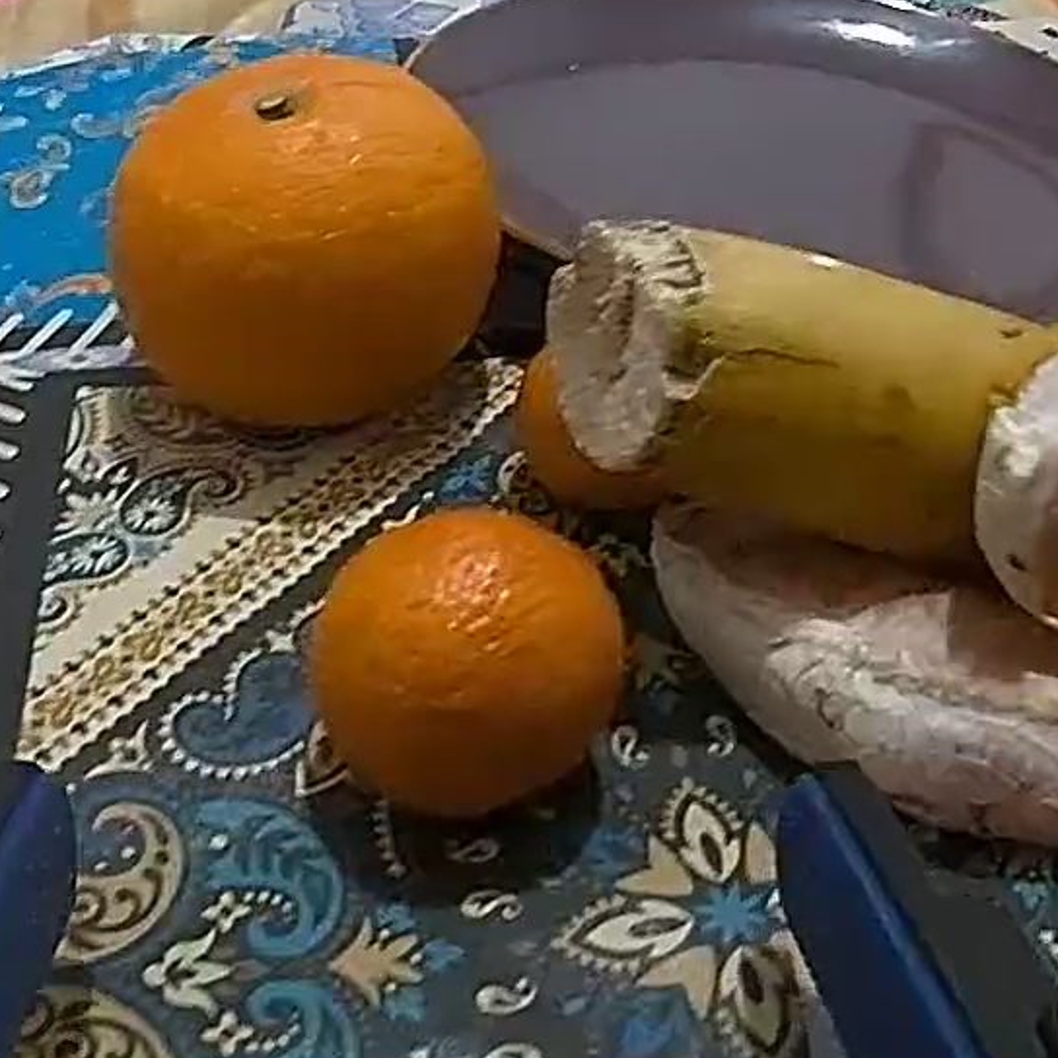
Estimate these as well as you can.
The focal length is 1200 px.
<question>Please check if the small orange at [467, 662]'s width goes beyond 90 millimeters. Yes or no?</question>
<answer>No</answer>
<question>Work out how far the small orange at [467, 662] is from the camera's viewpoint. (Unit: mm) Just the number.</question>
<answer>127</answer>
